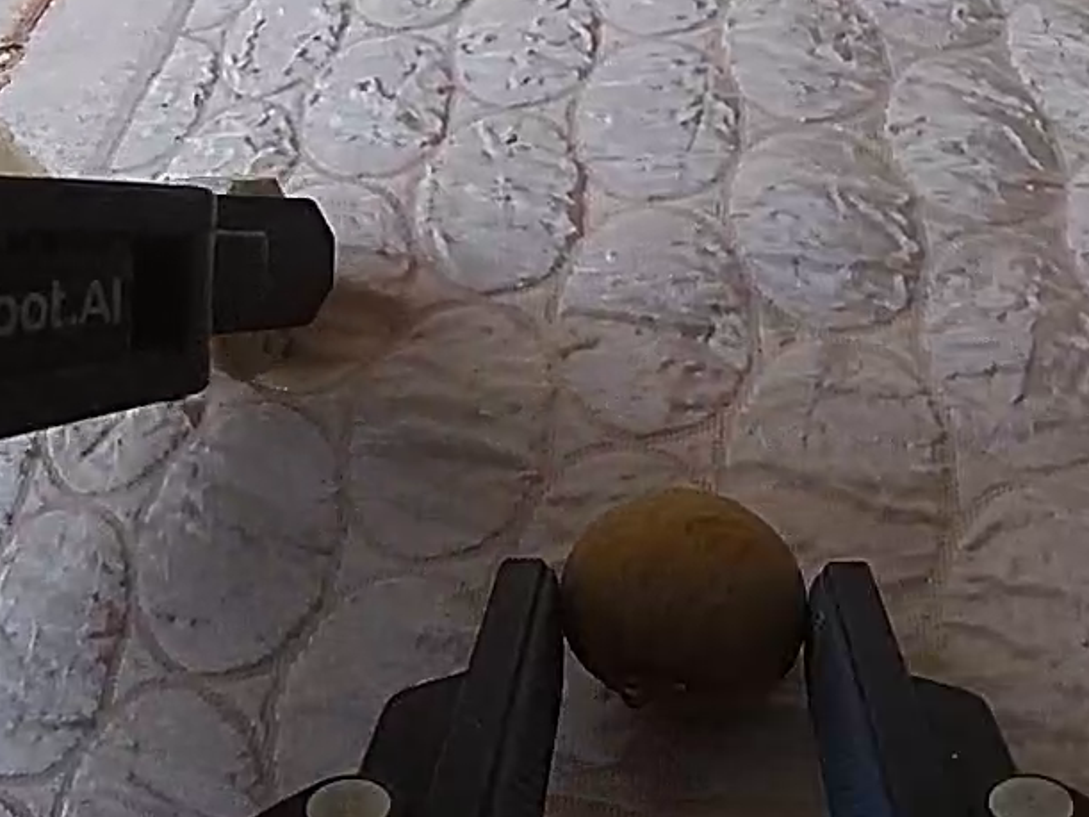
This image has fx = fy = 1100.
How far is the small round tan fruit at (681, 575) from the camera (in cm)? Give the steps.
Actual size ≈ 2.3 cm
Edges: (681, 489), (681, 700)
Size in the image = 700 - 489 = 211 px
Depth = focal length × actual size / size in the image = 1100 × 2.3 / 211 = 12.0 cm
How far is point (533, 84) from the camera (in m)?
0.208
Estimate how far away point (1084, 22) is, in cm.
20.9
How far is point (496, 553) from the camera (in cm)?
14.5
